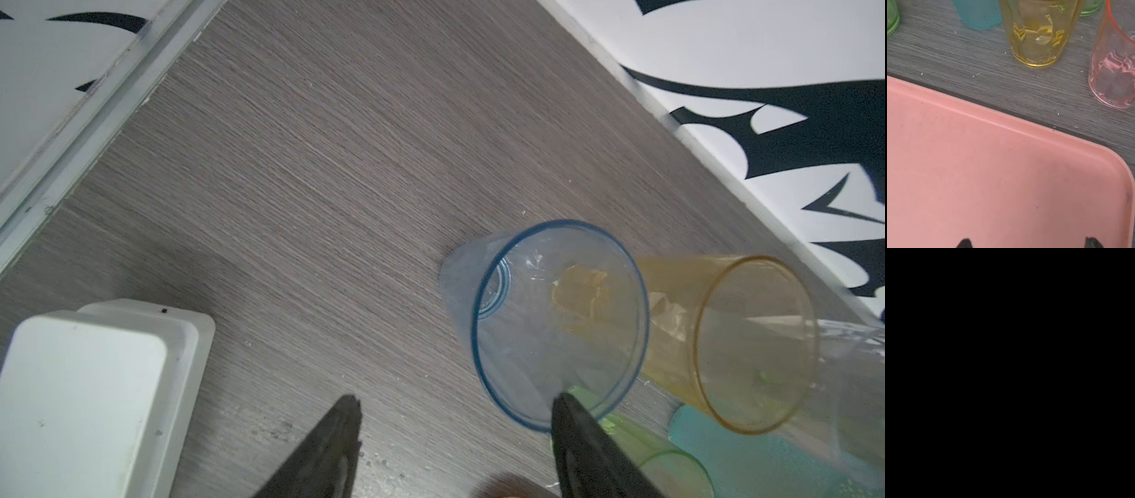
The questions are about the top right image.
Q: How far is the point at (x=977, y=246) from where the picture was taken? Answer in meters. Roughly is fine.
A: ~0.18 m
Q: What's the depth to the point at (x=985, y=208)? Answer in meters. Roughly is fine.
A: ~0.19 m
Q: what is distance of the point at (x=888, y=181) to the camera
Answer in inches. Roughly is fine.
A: ~8 in
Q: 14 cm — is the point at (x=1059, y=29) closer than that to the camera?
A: nope
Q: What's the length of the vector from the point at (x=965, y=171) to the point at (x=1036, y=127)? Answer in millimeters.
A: ~73 mm
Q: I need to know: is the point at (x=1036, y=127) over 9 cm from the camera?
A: yep
